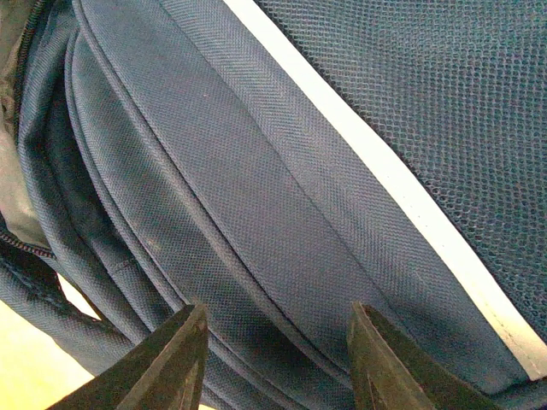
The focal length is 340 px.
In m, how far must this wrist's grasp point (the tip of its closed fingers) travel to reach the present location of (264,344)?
0.01

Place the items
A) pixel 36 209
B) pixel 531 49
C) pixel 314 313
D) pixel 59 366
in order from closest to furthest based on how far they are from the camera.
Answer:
pixel 531 49
pixel 314 313
pixel 36 209
pixel 59 366

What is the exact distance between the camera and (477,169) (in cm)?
7.5

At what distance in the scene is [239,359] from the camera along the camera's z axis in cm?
10.0

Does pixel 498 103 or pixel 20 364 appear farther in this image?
pixel 20 364

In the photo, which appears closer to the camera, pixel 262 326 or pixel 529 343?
pixel 529 343

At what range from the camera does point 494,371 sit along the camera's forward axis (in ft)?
0.27

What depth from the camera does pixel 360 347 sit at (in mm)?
88

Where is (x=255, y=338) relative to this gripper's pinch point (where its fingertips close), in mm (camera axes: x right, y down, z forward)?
(-7, 6, 4)

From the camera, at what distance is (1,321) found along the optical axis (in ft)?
0.62

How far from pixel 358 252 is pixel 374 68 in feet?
0.15

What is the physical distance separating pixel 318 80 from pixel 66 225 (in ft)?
0.37

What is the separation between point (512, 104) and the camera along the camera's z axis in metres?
0.07

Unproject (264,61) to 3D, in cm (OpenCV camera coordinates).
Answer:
(-0.2, -3.6, 8.3)

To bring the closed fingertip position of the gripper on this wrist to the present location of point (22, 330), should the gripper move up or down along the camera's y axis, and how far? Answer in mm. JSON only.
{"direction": "down", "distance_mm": 37}

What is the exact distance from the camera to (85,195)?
14.0 cm

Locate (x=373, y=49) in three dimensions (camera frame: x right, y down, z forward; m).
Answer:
(0.023, -0.036, 0.077)

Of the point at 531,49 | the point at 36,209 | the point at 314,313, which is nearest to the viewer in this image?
the point at 531,49

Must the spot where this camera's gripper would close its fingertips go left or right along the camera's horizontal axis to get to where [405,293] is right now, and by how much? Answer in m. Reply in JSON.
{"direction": "right", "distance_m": 0.033}

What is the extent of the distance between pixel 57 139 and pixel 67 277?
5.9 cm

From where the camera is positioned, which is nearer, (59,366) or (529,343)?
(529,343)

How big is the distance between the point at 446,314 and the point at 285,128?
6.2 centimetres

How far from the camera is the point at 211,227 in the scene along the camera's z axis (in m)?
0.10

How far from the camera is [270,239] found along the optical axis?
3.66 inches

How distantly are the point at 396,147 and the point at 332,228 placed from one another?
2.8cm

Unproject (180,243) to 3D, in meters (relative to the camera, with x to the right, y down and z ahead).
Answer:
(-0.028, 0.012, 0.102)

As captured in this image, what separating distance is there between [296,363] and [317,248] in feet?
0.12
